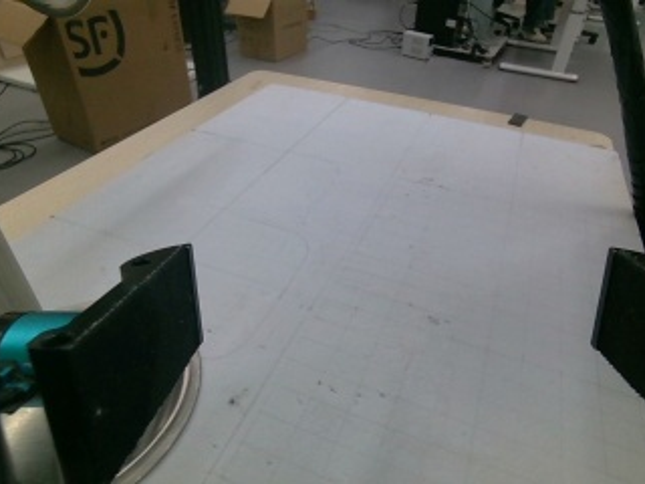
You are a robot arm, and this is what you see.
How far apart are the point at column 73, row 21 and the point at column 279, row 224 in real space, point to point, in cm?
about 153 centimetres
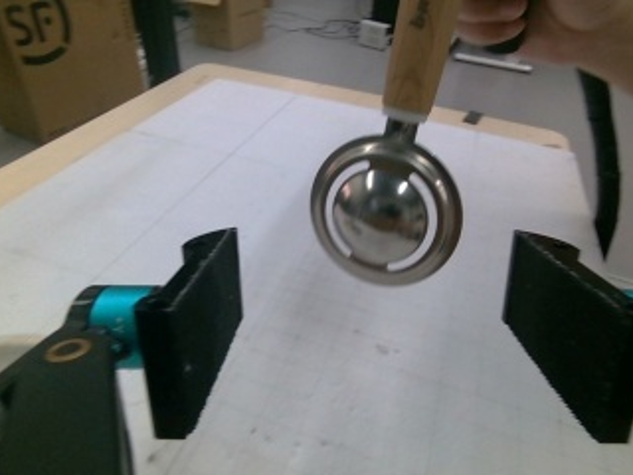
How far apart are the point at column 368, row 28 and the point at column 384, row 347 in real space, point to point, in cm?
about 321 centimetres
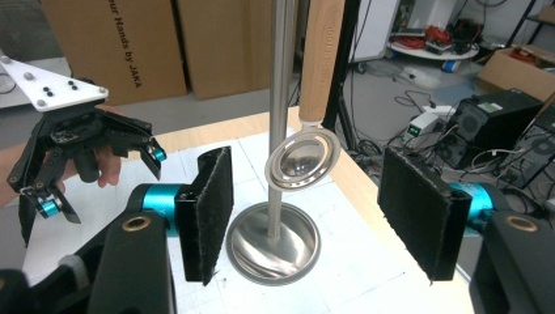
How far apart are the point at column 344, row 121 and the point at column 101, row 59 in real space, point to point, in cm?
about 144 centimetres
